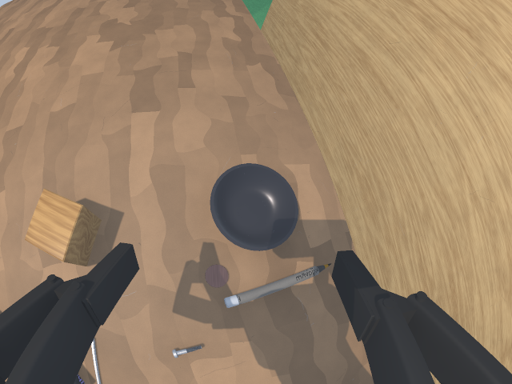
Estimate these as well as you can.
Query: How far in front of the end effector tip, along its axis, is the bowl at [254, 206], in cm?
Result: That'd be 11.9 centimeters.
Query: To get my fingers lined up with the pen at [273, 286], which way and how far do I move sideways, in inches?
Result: 1.0 inches right to line up with the pen at [273, 286].
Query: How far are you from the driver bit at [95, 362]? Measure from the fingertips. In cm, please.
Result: Looks like 17.1 centimeters.
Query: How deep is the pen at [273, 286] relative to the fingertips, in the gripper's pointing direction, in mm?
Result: 68 millimeters ahead.
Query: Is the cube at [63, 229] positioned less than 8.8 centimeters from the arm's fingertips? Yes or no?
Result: no
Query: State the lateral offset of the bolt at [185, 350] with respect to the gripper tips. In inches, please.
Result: 1.9 inches left.
